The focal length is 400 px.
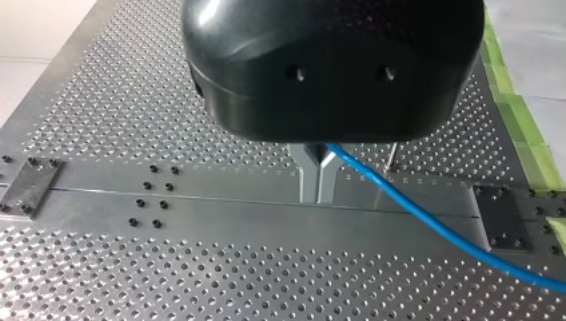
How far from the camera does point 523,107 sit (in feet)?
2.236

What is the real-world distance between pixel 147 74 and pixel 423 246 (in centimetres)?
54.0

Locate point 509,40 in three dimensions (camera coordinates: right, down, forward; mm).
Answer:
(446, -266, 819)

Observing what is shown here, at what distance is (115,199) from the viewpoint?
540 millimetres

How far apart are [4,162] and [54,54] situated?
1.034ft

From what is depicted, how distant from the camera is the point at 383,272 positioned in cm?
48.1

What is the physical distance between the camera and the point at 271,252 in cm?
49.5

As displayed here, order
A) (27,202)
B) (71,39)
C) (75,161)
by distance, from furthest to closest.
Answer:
(71,39) → (75,161) → (27,202)

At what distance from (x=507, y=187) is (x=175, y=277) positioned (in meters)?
0.458

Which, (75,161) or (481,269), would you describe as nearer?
(481,269)

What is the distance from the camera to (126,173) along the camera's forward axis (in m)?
0.571

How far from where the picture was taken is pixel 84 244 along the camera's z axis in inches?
19.58

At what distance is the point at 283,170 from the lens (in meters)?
0.581

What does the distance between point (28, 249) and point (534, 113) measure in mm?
769

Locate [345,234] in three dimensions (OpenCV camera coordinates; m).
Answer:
(0.073, 0.078, 0.514)

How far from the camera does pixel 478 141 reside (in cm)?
62.8

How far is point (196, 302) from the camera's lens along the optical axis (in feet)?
1.484

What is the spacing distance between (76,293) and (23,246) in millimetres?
102

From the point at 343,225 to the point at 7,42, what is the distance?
0.794 m

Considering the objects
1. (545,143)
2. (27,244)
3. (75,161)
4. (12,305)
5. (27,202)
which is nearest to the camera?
(12,305)

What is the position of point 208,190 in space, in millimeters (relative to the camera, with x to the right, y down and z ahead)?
(-108, 24, 554)

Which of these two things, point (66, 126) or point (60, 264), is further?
point (66, 126)

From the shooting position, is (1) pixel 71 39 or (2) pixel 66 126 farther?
(1) pixel 71 39
